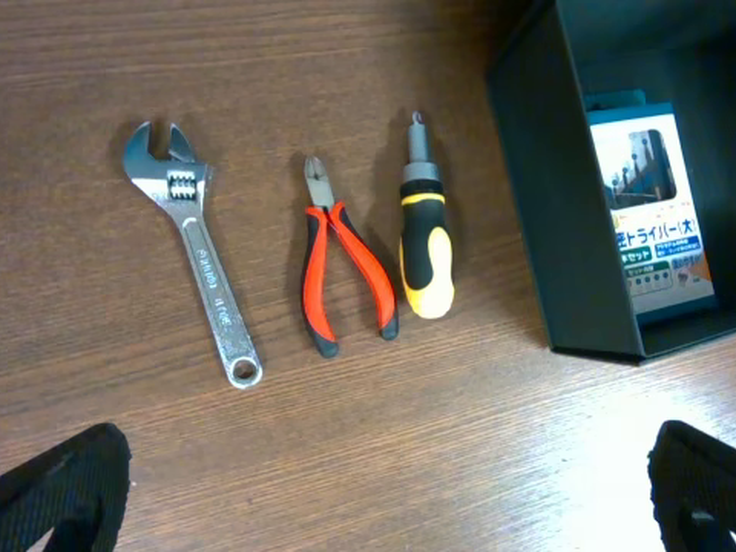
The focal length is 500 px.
* **pixel <532, 440> depth value (centimetres):** 29.7
* **pixel <522, 281> depth estimate (centimetres):** 30.4
* **distant one of pixel <710, 315>, pixel <735, 66>:** pixel <735, 66>
* **estimated 3D distance, pixel <141, 82> to pixel <735, 66> (centimetres):** 39.3
* **pixel <236, 267> range from camera (centimetres):** 28.0
